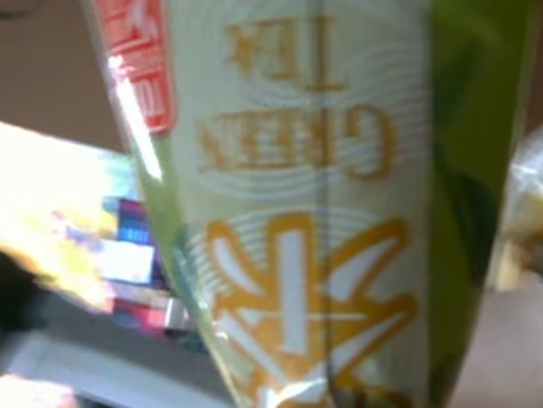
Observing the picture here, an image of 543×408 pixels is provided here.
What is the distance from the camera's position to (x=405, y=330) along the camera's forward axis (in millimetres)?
67

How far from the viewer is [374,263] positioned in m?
0.066

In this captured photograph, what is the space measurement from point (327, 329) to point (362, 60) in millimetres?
32

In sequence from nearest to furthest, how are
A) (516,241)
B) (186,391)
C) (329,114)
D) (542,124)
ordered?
(329,114) → (516,241) → (542,124) → (186,391)

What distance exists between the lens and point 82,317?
46.0 centimetres

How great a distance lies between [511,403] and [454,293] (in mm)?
366

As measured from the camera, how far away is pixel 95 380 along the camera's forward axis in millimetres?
458

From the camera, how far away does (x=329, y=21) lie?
64mm

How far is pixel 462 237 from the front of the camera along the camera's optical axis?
70 mm

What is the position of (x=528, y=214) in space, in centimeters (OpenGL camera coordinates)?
(13.5, -0.5, -27.3)

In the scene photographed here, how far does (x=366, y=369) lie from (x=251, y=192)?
2.6cm

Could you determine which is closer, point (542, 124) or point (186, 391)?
point (542, 124)

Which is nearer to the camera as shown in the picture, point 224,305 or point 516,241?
point 224,305

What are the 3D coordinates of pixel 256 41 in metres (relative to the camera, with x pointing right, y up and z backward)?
(-0.002, 0.019, -0.066)

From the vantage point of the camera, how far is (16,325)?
428mm

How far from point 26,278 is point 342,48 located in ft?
1.473

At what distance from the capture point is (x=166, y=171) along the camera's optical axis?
75 mm

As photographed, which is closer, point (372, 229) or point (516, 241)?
point (372, 229)

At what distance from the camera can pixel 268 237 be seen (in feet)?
0.222

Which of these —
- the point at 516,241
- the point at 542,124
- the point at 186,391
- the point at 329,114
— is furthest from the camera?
the point at 186,391

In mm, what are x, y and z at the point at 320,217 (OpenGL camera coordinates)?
(6, -2, -66)

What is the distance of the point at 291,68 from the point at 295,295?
0.089ft
